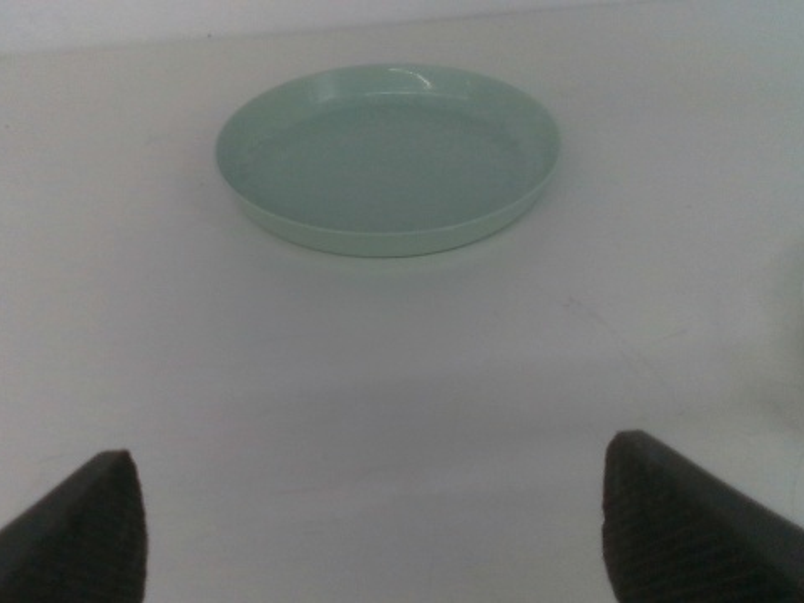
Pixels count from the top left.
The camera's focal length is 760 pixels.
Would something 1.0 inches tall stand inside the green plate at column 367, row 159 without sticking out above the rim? nope
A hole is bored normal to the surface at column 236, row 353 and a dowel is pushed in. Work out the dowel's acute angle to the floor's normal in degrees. 0
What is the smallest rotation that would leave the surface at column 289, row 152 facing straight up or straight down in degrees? 1
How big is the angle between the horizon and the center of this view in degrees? 40
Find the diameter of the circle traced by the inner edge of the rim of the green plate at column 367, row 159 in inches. 7.1
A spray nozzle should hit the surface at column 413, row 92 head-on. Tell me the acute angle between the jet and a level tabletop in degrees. 55
